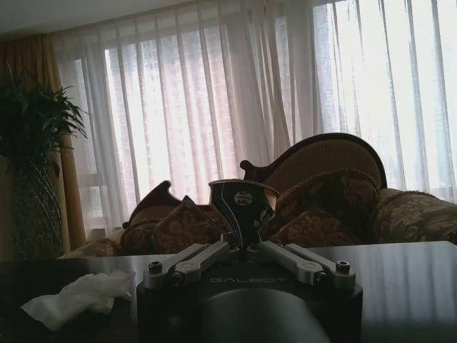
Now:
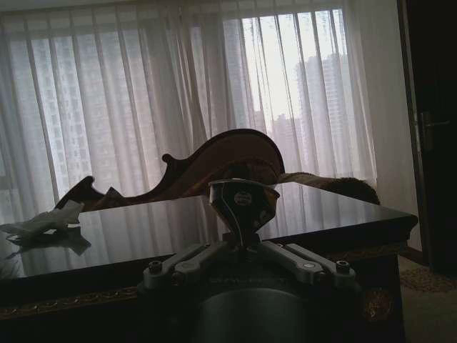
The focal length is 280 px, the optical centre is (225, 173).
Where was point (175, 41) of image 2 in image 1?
[258, 35]
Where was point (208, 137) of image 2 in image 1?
[291, 143]
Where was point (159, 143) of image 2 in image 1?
[238, 148]
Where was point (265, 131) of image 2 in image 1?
[360, 137]
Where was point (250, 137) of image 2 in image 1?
[342, 143]
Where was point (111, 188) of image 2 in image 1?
[185, 196]
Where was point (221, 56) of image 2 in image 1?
[309, 48]
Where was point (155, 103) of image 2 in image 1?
[234, 104]
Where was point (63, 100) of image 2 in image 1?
[146, 103]
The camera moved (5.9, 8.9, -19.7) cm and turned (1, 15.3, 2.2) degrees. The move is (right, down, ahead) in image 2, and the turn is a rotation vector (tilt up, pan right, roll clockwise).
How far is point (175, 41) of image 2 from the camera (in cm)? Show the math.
Match in image 1: (258, 35)
Lens distortion: small
Corrected for the turn = (258, 35) rotated by (-1, -15.3, -2.2) degrees = (178, 40)
Parallax in x = 178 - 175 = 3 px, too small to triangulate
Estimated depth: about 247.4 cm
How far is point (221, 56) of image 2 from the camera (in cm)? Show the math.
Match in image 1: (309, 48)
Lens distortion: small
Corrected for the turn = (309, 48) rotated by (-1, -15.3, -2.2) degrees = (227, 57)
Parallax in x = 227 - 221 = 6 px, too small to triangulate
Estimated depth: about 252.9 cm
